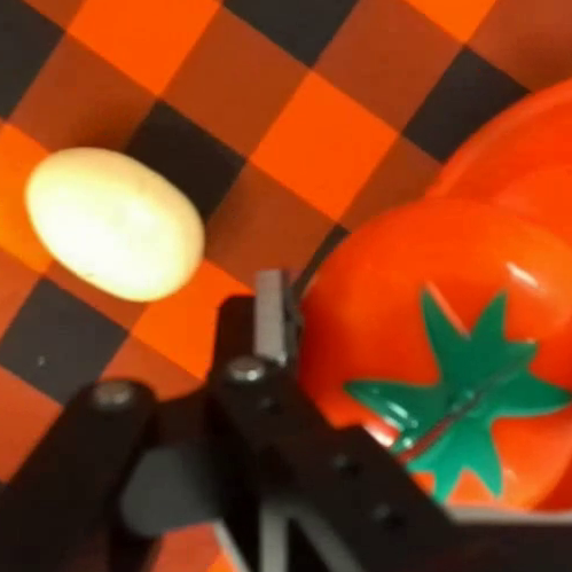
For the tomato plush toy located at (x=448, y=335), the stationary target, which direction must the egg be moved horizontally in the image?
right
Is the egg narrow enough to fit between the fingers when they open to 2 centimetres? Reply YES or NO.
NO
Would carrying the egg to the tomato plush toy move it farther from the camera or closer to the camera?
closer
Given the egg, is the tomato plush toy down or up from it in the picture?
down
